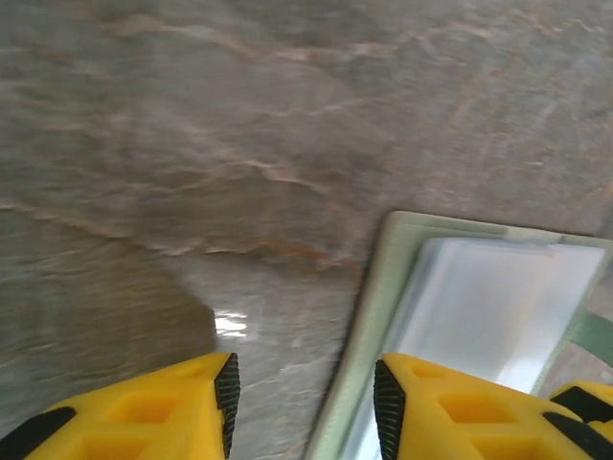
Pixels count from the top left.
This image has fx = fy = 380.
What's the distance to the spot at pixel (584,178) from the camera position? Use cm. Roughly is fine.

16

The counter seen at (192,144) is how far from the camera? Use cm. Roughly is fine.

8

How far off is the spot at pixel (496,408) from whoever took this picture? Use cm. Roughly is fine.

7

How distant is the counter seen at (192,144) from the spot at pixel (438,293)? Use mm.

99

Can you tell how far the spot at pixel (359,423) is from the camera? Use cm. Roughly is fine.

14

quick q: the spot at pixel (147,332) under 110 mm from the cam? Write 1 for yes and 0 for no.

1

